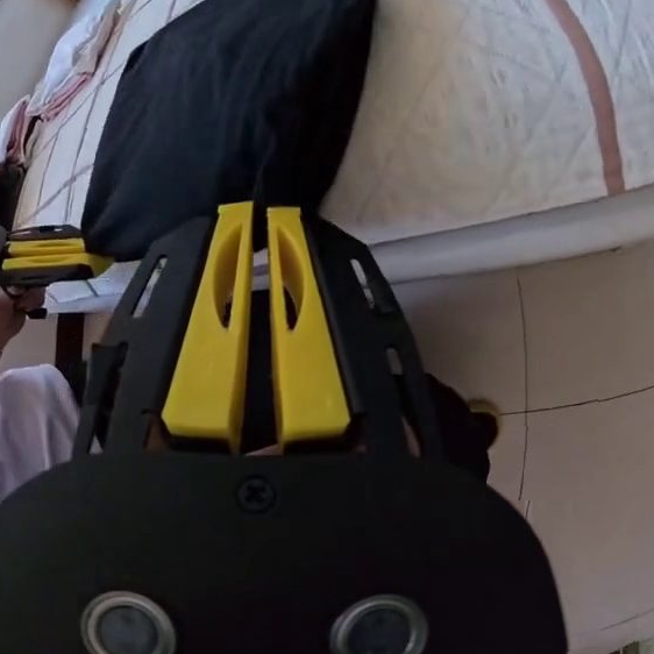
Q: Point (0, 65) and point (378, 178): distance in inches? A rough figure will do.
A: 78
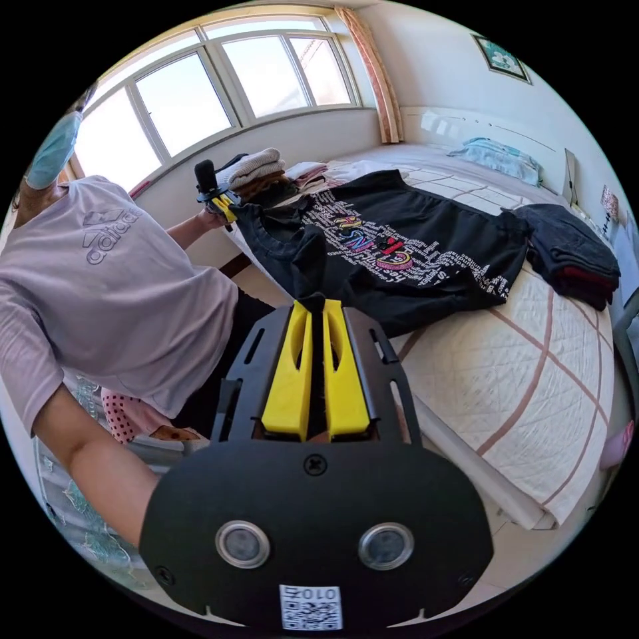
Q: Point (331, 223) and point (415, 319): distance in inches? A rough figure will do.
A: 15
